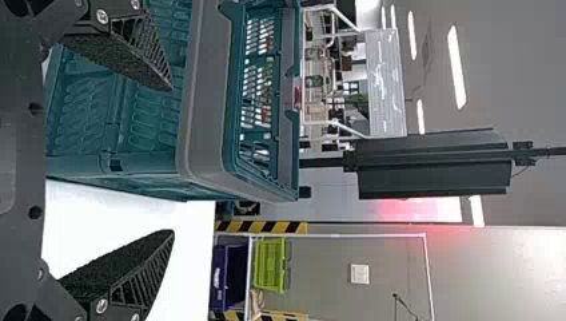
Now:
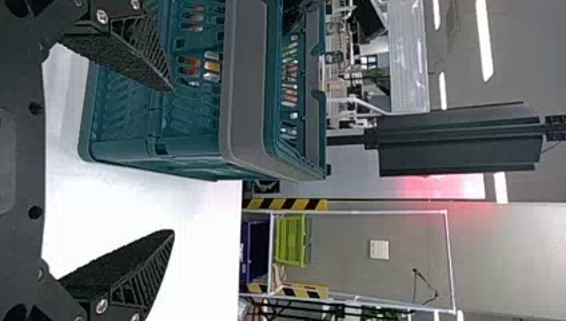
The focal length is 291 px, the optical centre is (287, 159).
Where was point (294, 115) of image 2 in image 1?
[267, 135]
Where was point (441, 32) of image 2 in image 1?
[417, 63]
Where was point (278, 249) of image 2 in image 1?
[256, 274]
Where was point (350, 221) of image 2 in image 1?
[330, 244]
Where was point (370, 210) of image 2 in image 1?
[350, 233]
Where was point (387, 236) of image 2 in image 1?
[367, 259]
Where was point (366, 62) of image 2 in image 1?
[348, 88]
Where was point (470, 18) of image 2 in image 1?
[444, 50]
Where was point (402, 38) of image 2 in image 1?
[379, 65]
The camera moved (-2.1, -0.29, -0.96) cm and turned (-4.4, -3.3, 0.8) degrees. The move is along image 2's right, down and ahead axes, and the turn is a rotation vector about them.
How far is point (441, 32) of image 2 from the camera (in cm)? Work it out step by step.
In image 1: (417, 63)
Lens distortion: small
Without the rotation = (417, 63) rotated by (4.4, 3.3, -0.8) degrees = (440, 32)
Shift in x = 440 - 441 = -1 px, too small to triangulate
Depth by eye ≈ 453.6 cm
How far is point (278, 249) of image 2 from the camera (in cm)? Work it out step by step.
In image 1: (256, 274)
Lens distortion: small
Without the rotation = (256, 274) rotated by (4.4, 3.3, -0.8) degrees = (275, 249)
Shift in x = 275 - 278 = -3 px, too small to triangulate
Depth by eye ≈ 194.4 cm
